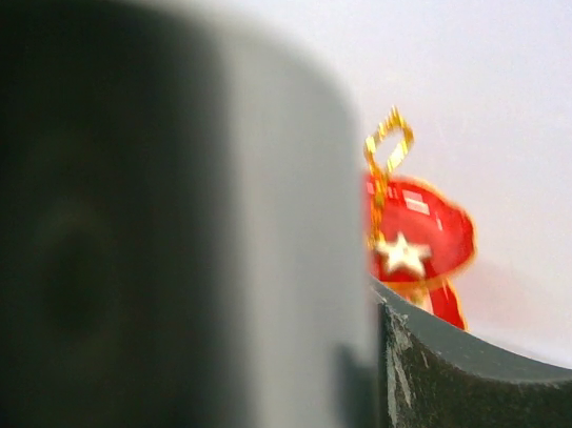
What's nearer the camera in this picture, the point at (454, 105) or the point at (388, 223)? point at (388, 223)
What's nearer the camera in this picture, the point at (509, 302) or the point at (407, 7)? point at (407, 7)
Quick one: depth of the point at (565, 201)? Answer in inches. Number only. 19.5
What's the range from the camera to the point at (552, 237)? Answer in inches. Number only. 20.4
